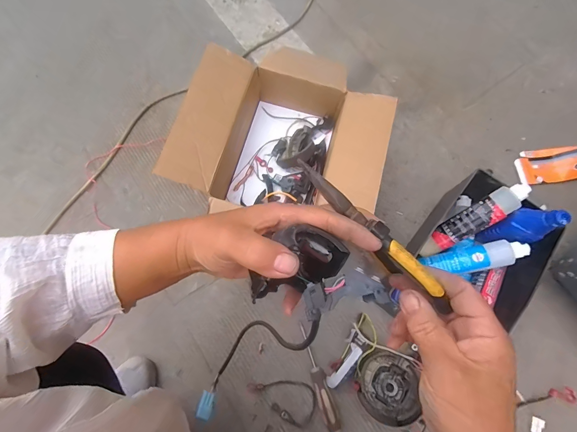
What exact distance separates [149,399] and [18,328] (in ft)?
0.421

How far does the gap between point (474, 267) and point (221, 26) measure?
34.89 inches

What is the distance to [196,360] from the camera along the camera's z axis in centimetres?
62.3

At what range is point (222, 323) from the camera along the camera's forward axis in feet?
2.075

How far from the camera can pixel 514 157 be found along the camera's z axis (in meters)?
0.763

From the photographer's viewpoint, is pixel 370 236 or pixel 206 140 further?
pixel 206 140

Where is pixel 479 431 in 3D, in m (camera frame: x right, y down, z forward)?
(0.119, 0.135, 0.191)

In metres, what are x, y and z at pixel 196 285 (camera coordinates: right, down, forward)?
(-0.202, 0.152, 0.667)

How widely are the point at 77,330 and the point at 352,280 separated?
0.235m

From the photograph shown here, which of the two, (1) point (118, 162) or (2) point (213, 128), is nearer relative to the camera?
(2) point (213, 128)

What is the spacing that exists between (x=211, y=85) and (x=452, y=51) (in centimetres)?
72.0

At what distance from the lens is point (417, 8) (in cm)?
92.4

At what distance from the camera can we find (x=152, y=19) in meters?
0.878

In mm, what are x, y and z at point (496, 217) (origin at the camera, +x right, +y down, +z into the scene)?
(398, 2, 583)

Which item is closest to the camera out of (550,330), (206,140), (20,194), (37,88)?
(206,140)

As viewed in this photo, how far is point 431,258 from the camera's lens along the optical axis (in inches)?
24.81

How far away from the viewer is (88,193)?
71.2 centimetres

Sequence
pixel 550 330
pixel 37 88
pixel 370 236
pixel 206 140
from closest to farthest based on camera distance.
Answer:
pixel 370 236, pixel 206 140, pixel 550 330, pixel 37 88

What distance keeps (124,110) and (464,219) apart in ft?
2.728

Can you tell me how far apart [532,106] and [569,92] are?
11.9 cm

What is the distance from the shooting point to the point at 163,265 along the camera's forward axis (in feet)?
0.815

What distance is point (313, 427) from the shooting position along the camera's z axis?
59.1cm
